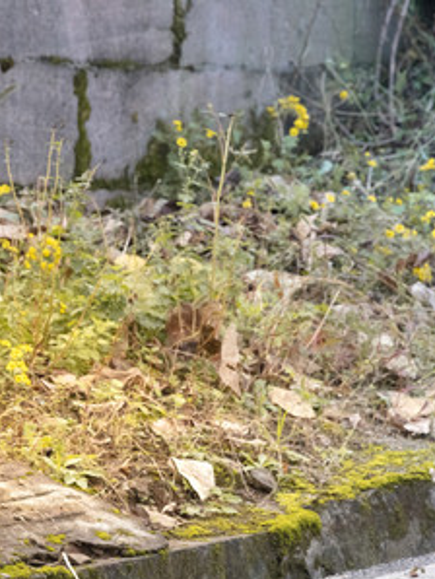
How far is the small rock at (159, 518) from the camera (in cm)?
1023.4
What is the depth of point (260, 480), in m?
11.211
